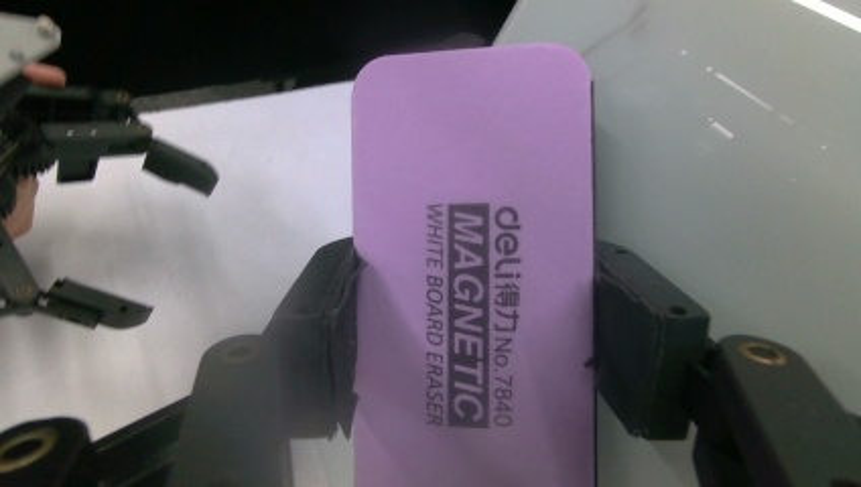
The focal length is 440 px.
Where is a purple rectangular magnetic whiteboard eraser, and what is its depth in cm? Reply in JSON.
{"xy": [474, 116], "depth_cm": 8.1}
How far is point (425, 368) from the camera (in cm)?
8.0
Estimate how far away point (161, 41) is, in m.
1.02
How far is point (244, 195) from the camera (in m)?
0.34
